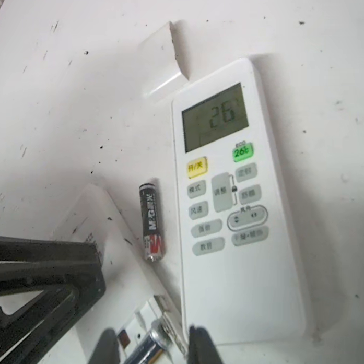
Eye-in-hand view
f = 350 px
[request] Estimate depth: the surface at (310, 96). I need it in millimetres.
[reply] 179 mm
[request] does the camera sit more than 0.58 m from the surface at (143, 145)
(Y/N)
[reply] N
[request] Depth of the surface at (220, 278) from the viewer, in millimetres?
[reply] 160 mm
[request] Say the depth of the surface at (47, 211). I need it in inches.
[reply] 10.9 in
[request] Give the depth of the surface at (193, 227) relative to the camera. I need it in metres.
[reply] 0.174 m
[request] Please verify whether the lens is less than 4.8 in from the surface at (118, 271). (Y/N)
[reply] N
